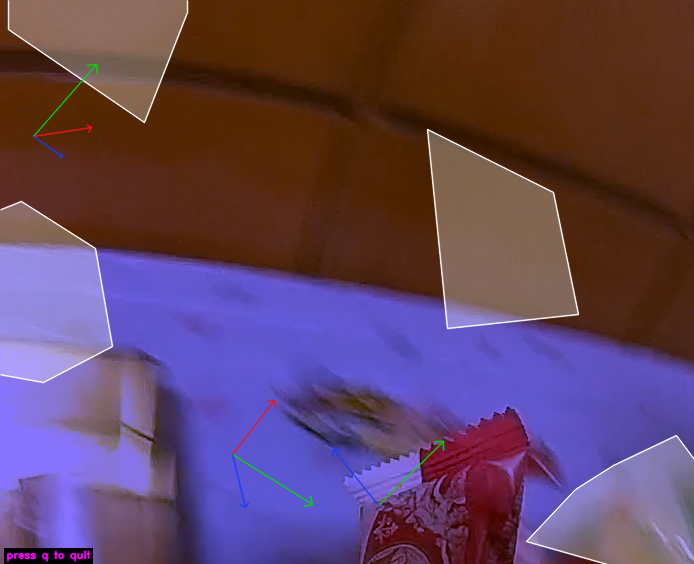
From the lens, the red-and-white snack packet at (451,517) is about 10 cm away.
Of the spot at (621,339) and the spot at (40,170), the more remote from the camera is the spot at (621,339).
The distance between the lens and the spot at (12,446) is 28 cm.
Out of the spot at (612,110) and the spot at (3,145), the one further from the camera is the spot at (612,110).
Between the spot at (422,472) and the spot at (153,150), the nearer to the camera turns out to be the spot at (422,472).
